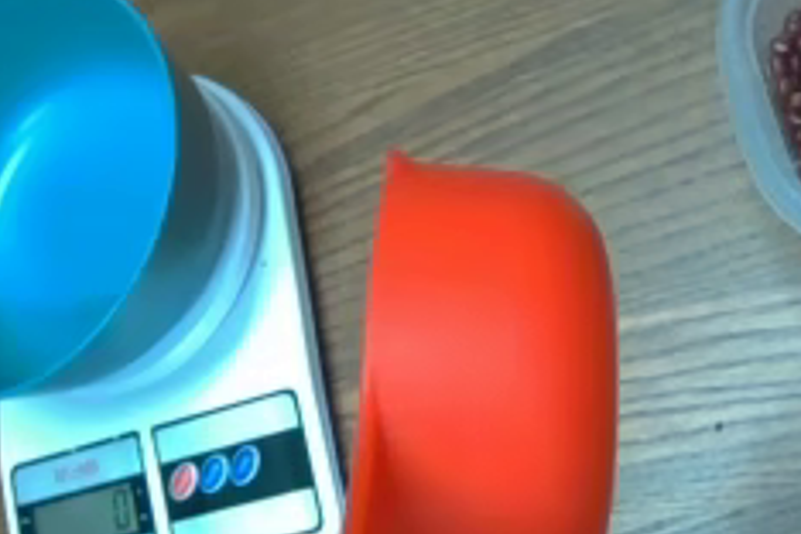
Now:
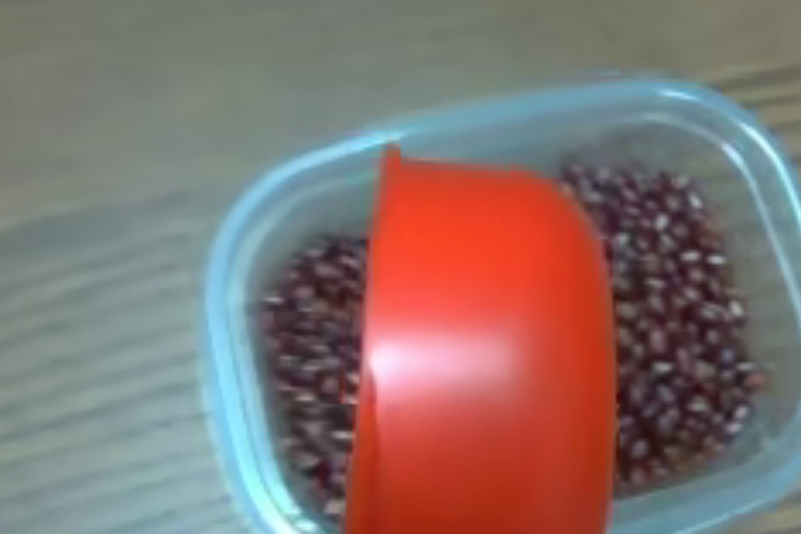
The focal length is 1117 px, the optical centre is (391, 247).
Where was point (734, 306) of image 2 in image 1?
out of view
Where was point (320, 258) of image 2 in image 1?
out of view
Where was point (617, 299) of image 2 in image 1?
out of view
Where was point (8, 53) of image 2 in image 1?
out of view
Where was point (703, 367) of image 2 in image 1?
out of view
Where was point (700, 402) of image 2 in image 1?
out of view
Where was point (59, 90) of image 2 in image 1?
out of view
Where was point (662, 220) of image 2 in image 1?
out of view
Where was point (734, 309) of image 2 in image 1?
out of view
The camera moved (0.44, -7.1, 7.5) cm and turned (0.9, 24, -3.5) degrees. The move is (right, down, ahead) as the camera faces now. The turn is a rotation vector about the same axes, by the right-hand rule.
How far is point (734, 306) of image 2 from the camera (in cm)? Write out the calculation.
Match in image 1: out of view, so can't triangulate
Estimated depth ≈ 31.3 cm
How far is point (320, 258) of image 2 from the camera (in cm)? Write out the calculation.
Match in image 1: out of view, so can't triangulate
Estimated depth ≈ 31.3 cm
